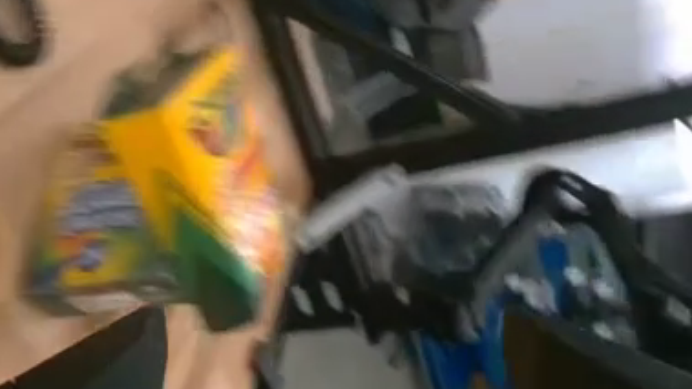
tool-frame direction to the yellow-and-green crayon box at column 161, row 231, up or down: down
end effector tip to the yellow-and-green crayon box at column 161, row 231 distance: 13.0 centimeters
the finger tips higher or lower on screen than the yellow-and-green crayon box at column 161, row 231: lower
